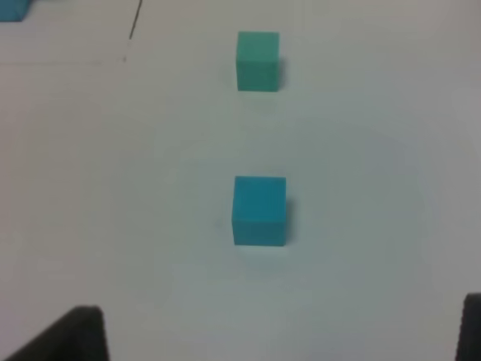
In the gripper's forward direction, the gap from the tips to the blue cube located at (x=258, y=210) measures ten inches.
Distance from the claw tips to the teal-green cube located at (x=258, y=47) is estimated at sixteen inches.
